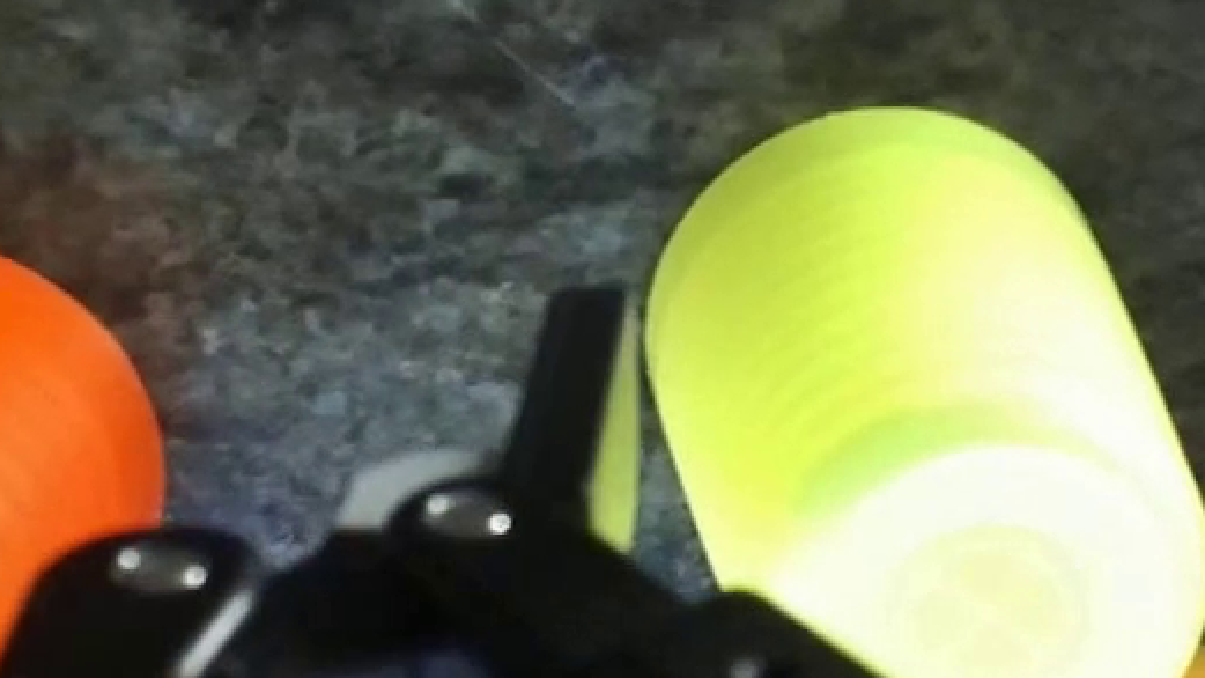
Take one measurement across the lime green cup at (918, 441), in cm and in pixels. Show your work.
Actual span: about 6.1 cm
Edge pixels: (696, 523), (1145, 358)
Apparent span = sqrt((1145 - 696)^2 + (523 - 358)^2) = 478 px
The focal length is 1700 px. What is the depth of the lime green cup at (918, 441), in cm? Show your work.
Depth = focal length * actual span / apparent span = 1700 * 6.1 / 478 = 21.7 cm
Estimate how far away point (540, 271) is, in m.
0.27
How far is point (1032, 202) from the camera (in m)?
0.25
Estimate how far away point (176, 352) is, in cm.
26.7
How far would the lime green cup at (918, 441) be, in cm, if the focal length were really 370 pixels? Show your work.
Depth = focal length * actual span / apparent span = 370 * 6.1 / 478 = 4.7 cm
